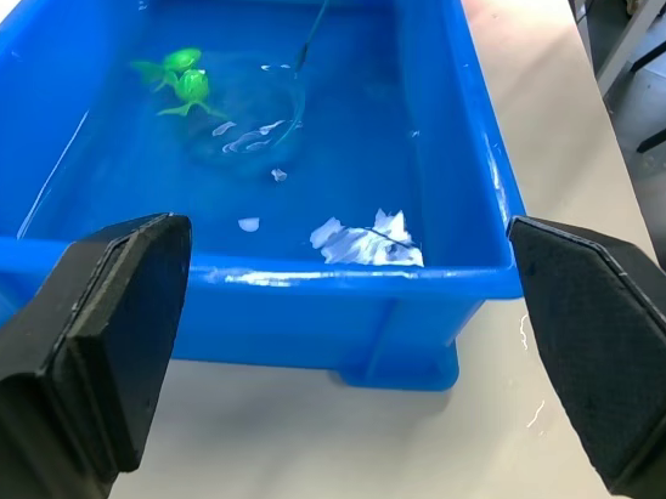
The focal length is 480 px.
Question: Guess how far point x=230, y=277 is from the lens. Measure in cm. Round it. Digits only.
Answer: 13

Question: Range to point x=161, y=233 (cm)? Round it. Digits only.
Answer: 8

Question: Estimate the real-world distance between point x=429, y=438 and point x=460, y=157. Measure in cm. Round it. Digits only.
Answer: 11

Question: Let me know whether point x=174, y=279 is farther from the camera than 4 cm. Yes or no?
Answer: Yes

